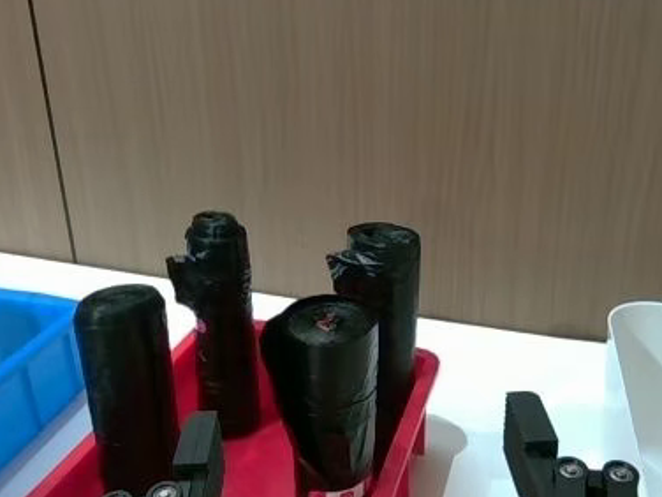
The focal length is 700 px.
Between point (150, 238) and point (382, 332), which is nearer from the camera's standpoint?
point (382, 332)

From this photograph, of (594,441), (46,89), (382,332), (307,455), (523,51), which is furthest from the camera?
(46,89)

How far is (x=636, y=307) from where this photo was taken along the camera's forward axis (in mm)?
426

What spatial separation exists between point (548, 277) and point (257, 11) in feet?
1.114

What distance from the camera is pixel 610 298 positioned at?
584 mm

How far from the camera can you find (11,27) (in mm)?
680

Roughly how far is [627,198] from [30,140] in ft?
1.923

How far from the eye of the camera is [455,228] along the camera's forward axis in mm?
607

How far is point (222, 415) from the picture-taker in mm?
490

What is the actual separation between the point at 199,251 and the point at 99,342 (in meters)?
0.117

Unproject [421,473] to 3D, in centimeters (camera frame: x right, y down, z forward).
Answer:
(6.1, 14.9, 47.0)

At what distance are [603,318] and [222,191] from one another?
36.7 centimetres

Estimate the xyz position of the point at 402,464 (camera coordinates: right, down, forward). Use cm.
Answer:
(3.8, 11.4, 37.3)

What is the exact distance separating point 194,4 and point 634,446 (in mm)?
498

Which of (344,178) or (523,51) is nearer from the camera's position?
(523,51)

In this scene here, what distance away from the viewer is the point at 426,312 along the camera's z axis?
65.2 centimetres

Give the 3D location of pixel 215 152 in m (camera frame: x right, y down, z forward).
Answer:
(-0.110, -0.092, 0.660)

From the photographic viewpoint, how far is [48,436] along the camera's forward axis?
514mm

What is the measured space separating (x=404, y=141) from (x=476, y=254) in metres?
0.118

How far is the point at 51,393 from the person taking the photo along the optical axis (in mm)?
523

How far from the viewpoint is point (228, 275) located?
44.8cm

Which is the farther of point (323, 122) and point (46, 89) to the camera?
point (46, 89)

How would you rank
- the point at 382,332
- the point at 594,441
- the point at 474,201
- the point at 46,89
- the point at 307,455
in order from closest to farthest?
1. the point at 307,455
2. the point at 382,332
3. the point at 594,441
4. the point at 474,201
5. the point at 46,89
